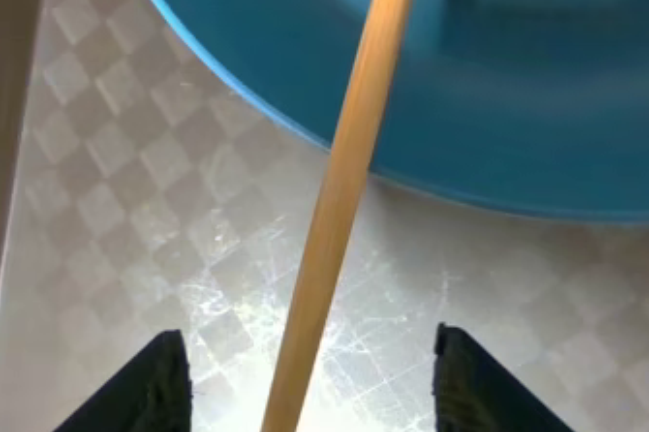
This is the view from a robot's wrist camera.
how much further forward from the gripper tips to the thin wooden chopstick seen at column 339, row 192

About 2.1 cm.

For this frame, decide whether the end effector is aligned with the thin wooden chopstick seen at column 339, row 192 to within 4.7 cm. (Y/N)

Y.

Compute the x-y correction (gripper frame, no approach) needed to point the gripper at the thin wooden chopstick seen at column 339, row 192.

Right: 0.7 cm, up: 2.1 cm.

